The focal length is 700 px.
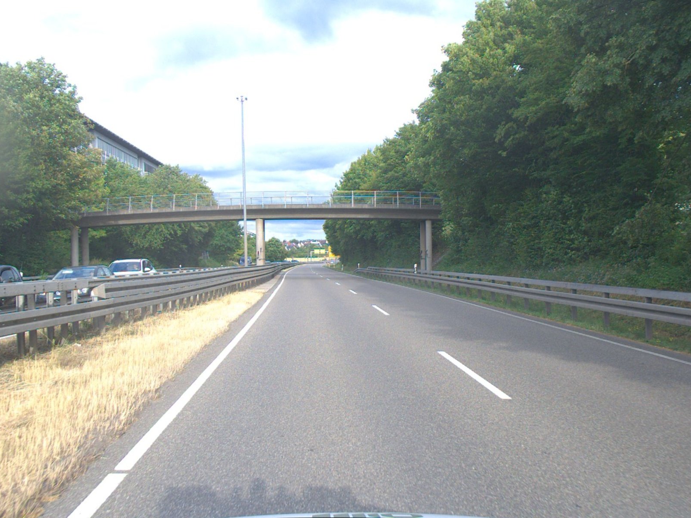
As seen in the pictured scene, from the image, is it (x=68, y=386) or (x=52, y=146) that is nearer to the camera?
(x=68, y=386)

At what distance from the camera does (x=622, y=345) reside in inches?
499

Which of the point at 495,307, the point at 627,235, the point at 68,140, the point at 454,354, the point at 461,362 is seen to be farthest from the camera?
the point at 68,140

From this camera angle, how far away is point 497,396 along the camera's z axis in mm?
7984

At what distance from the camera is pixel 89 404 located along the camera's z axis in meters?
6.95

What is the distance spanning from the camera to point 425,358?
1096 centimetres

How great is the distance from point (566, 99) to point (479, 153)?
16.8m

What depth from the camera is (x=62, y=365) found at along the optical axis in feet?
31.7

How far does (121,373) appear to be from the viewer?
8.91 metres

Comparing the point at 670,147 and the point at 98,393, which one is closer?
the point at 98,393

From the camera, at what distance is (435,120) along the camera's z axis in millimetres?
38005

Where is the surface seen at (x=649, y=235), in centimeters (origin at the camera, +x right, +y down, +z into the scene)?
(879, -65, 2035)

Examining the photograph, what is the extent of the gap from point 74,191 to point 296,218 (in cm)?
1837

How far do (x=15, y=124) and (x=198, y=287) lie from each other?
975 inches

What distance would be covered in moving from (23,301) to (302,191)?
44.8 meters

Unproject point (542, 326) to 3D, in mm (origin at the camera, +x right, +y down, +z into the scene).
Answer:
(4579, 1491, 16348)

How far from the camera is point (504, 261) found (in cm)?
3914

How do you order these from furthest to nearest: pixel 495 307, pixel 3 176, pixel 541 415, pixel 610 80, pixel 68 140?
pixel 68 140 > pixel 3 176 > pixel 495 307 > pixel 610 80 > pixel 541 415

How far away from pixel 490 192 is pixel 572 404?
33.5 m

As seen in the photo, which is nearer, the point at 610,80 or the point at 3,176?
the point at 610,80

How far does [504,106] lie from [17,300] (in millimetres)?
25091

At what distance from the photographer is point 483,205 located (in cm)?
4720

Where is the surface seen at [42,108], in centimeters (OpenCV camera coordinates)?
(-2012, -953, 4586)
